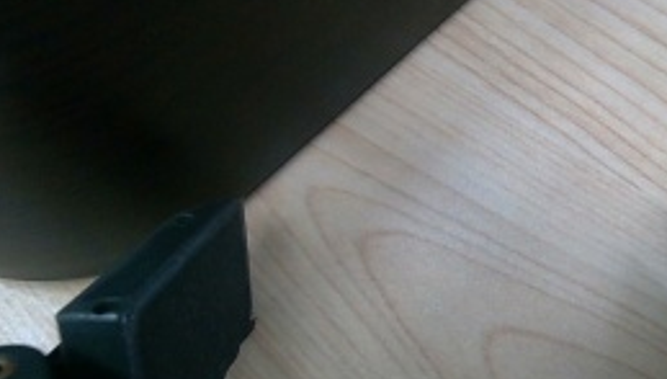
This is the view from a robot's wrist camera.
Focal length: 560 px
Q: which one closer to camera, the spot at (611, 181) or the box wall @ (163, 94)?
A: The box wall @ (163, 94).
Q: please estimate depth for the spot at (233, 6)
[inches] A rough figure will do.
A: 3 in.
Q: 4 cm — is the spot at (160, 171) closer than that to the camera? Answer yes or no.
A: No.
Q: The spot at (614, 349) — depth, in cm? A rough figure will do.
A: 9 cm.
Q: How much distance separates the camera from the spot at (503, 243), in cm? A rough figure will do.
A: 10 cm.
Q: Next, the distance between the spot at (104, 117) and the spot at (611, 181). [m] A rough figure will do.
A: 0.09 m.
